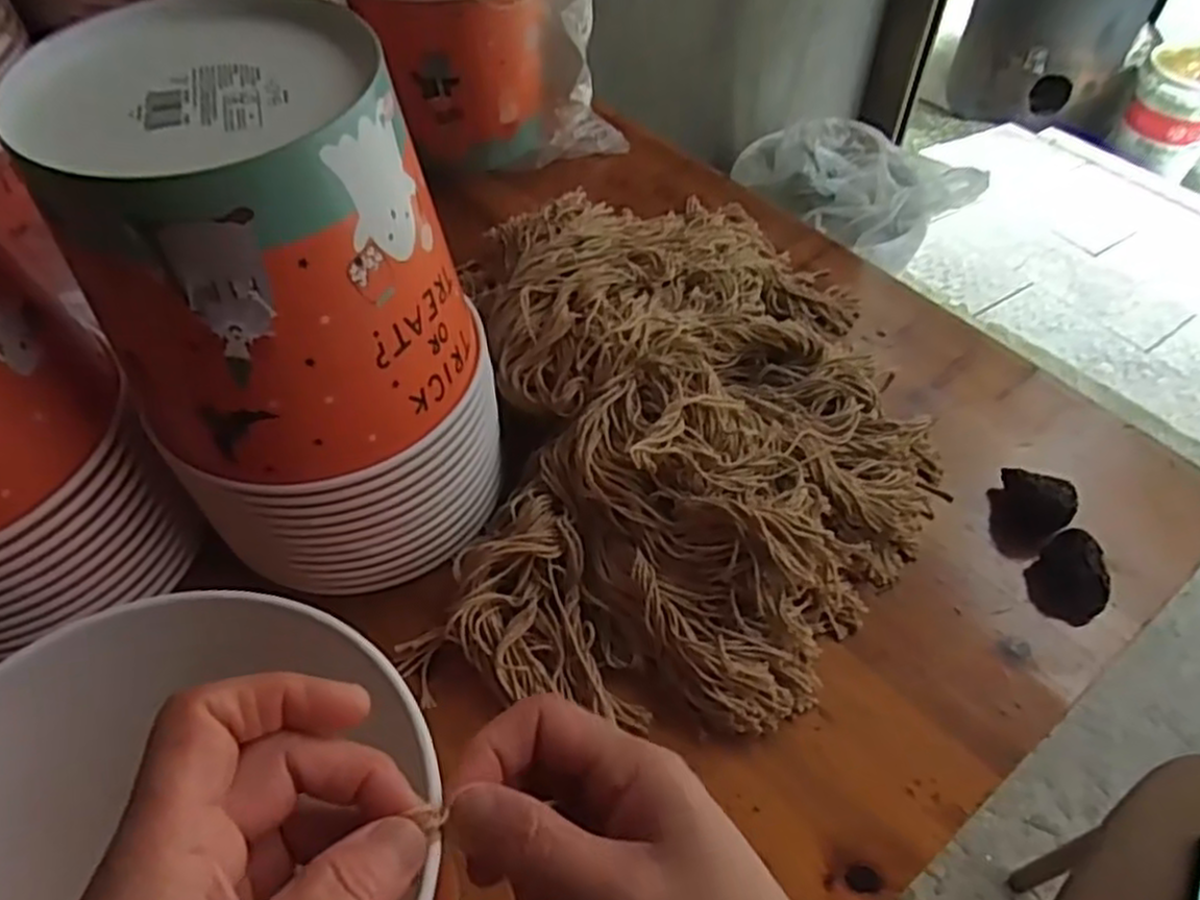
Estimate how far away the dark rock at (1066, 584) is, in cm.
41.2
